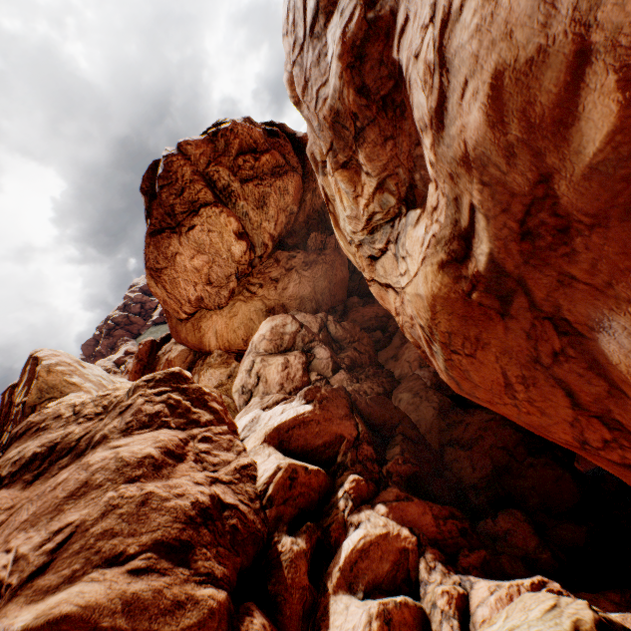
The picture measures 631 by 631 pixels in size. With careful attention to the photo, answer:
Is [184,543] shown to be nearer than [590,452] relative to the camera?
No

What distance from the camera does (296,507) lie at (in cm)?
1491

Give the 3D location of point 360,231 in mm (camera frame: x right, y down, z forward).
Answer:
(2100, -3930, 14917)

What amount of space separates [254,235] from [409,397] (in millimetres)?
21781

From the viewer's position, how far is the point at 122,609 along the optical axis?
9498 millimetres

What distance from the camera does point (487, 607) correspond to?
36.6ft

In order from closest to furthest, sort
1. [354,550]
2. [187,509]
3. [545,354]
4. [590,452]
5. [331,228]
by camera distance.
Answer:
[545,354] < [590,452] < [187,509] < [354,550] < [331,228]

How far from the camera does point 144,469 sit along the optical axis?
45.3 ft

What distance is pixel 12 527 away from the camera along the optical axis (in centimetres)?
1252

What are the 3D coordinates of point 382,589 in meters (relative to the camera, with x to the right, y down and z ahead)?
(2.65, 10.88, 12.69)

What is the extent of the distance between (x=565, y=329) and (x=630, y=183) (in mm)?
3430

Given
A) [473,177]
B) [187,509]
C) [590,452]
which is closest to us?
[473,177]

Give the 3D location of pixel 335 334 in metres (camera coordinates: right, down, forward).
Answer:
(2.18, 2.04, 34.85)

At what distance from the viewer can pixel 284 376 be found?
93.5ft

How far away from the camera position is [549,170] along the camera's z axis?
190 inches

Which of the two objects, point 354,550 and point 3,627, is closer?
point 3,627

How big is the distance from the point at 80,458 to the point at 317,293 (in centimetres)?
2838

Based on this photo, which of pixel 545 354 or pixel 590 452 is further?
pixel 590 452

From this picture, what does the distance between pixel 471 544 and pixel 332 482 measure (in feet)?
21.4

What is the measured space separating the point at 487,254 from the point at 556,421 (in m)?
4.50

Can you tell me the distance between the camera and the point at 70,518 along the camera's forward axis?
12080 millimetres

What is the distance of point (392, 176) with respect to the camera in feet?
35.8

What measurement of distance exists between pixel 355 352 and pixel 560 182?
30.6 m
